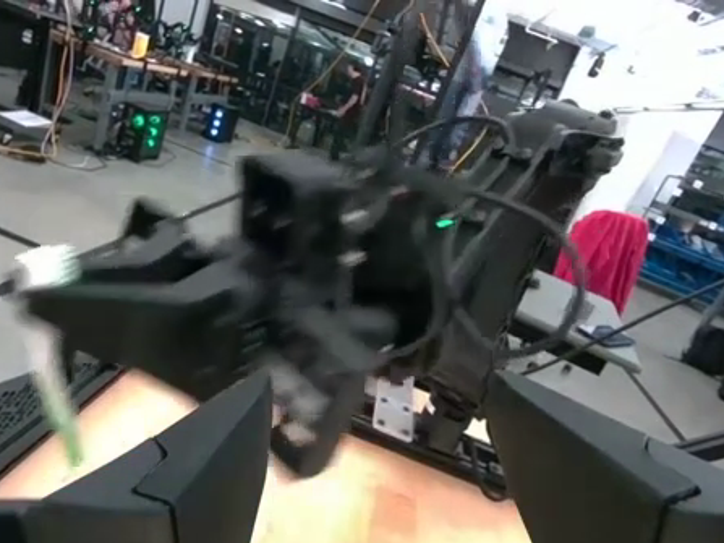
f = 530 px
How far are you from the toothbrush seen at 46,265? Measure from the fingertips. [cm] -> 13.7 centimeters
